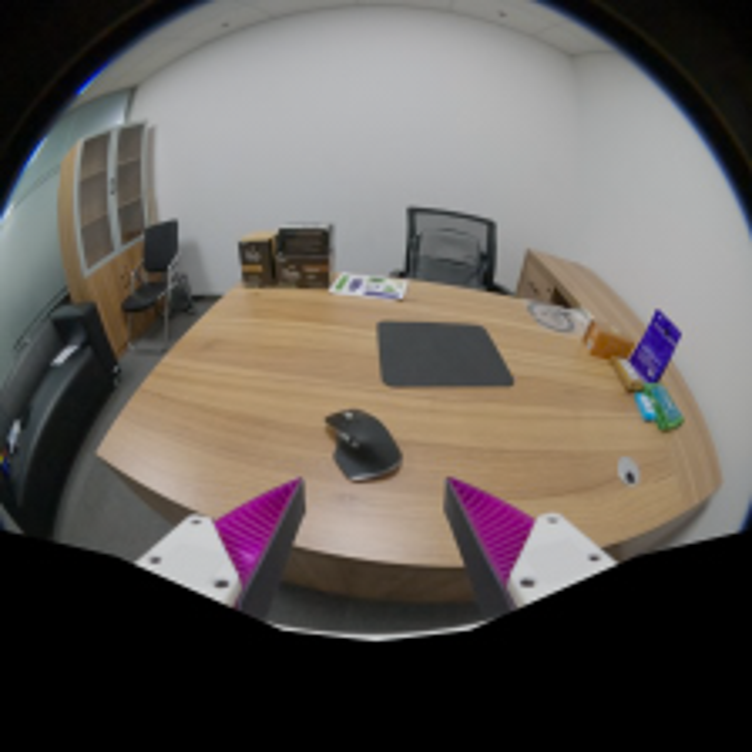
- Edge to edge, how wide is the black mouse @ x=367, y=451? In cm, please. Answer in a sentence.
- The true width of the black mouse @ x=367, y=451 is 7.3 cm.
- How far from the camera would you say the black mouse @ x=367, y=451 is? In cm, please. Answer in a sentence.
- As far as I can tell, the black mouse @ x=367, y=451 is 38.0 cm from the camera.
